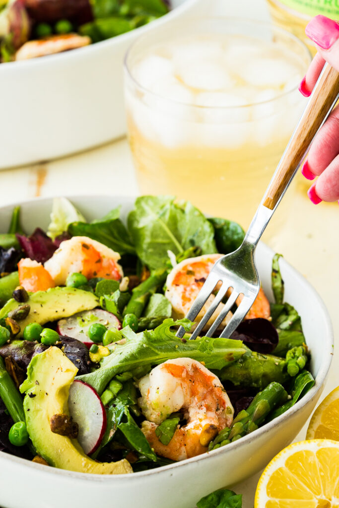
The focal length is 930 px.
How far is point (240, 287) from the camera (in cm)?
46.3
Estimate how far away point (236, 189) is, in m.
0.560
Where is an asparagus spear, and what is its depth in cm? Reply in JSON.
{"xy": [263, 367], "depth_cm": 45.0}
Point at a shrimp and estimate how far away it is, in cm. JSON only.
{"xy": [194, 282], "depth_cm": 48.0}
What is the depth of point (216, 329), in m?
0.464
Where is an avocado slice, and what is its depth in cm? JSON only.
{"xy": [55, 402], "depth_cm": 40.8}
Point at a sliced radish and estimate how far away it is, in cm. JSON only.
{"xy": [87, 415], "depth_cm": 41.0}
